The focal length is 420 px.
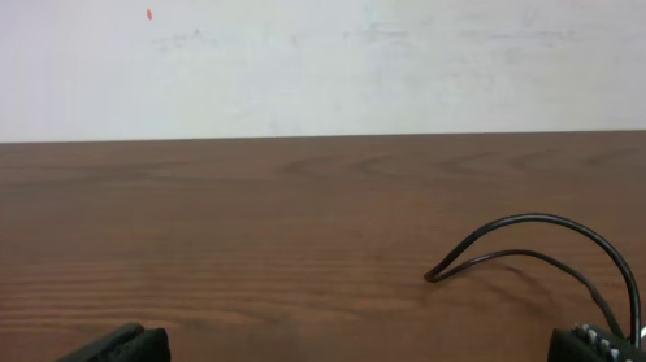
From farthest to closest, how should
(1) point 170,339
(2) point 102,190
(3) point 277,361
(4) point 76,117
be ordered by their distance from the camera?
(4) point 76,117, (2) point 102,190, (1) point 170,339, (3) point 277,361

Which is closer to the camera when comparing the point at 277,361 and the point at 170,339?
the point at 277,361

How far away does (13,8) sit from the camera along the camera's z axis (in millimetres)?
548

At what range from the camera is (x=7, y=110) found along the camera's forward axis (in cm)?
60.9

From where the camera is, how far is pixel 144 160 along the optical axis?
0.57 metres

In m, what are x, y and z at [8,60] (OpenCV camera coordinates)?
(-0.397, -0.152, 0.577)

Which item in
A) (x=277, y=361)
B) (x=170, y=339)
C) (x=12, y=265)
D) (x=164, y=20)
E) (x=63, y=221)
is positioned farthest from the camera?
(x=164, y=20)

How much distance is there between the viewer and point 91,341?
1.023ft

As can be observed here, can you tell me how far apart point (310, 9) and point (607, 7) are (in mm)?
398

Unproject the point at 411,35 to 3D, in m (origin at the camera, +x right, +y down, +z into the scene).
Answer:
(0.118, -0.193, 0.559)

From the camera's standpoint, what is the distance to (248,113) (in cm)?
61.0

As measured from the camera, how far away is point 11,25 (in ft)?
1.83

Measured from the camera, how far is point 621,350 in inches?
2.81

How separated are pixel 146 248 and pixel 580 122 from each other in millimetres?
616

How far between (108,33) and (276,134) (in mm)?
242

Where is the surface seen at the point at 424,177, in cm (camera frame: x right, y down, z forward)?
(12.4, -0.5, 50.7)

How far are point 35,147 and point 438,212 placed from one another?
1.795ft

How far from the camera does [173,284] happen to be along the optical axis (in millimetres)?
360

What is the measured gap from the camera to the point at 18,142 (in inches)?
24.80

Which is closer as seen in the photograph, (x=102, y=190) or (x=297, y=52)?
(x=102, y=190)

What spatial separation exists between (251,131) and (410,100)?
9.12 inches

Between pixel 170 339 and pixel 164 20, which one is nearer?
pixel 170 339

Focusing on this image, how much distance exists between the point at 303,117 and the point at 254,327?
0.36 m
